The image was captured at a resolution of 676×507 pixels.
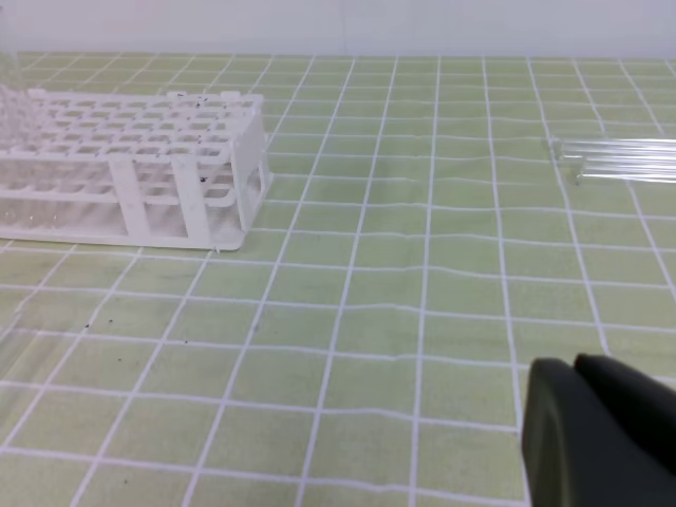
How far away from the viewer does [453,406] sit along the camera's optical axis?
31.1 centimetres

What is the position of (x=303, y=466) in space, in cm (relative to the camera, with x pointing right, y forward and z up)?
(-1.0, 28.6, -8.7)

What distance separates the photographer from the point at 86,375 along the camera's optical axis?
1.114 feet

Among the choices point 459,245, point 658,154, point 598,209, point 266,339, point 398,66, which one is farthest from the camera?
point 398,66

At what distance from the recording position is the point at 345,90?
26.13 inches

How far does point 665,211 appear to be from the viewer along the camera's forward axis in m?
0.447

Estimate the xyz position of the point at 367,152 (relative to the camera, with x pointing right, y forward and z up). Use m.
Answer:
(0.034, 0.543, 0.100)

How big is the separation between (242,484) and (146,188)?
8.27 inches

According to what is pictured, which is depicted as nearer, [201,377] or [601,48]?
[201,377]

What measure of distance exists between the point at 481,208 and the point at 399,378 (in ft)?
0.597

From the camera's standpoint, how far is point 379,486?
0.276 metres

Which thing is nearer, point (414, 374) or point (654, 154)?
point (414, 374)

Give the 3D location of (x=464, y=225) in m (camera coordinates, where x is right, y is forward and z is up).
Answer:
(0.095, 0.443, 0.032)

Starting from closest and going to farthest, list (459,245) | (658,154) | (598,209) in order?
(459,245) < (598,209) < (658,154)

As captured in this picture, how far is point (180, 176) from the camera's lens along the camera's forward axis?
407 mm

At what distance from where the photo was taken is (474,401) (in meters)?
0.313

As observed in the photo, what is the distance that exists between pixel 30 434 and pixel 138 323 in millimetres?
86

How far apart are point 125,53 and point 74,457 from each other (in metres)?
0.621

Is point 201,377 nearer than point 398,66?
Yes

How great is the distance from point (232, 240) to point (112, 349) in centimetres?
11.2

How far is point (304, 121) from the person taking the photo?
59.9cm

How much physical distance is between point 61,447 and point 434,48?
612mm

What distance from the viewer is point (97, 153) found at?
40.8cm
